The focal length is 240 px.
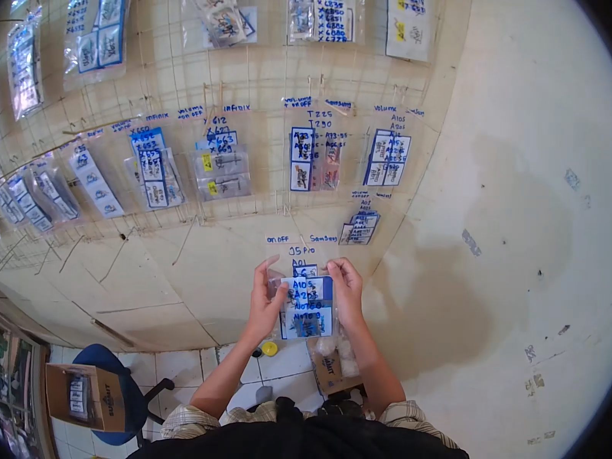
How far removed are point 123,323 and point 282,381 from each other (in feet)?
2.864

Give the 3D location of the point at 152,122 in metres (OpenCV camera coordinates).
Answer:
(-0.248, -0.175, 0.295)

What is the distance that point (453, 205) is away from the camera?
0.500 metres

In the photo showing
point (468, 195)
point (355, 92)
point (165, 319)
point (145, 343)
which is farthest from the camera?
point (145, 343)

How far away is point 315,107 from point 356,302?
13.10 inches

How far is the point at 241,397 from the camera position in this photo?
0.999m

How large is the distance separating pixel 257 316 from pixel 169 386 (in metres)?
1.151

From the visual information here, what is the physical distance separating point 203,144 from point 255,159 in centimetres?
11.1

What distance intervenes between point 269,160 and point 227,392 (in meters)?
0.442

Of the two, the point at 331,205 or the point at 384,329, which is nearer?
the point at 331,205

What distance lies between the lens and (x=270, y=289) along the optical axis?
392 millimetres

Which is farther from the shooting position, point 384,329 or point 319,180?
point 384,329

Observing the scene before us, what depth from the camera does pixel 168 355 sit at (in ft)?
3.522

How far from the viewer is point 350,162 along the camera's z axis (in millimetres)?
499

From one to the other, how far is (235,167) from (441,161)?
1.597 feet

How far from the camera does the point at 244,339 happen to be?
0.352 metres

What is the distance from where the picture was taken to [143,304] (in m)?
0.685

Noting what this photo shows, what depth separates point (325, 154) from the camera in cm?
42.7

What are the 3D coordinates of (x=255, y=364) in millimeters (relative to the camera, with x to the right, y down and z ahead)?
(-270, 766, 1145)

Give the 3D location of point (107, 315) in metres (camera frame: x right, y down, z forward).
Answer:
(-0.795, 0.363, 0.650)

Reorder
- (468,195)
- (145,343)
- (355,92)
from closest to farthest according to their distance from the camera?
(355,92) → (468,195) → (145,343)

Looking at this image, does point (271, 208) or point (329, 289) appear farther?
point (271, 208)

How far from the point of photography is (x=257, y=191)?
1.624 feet
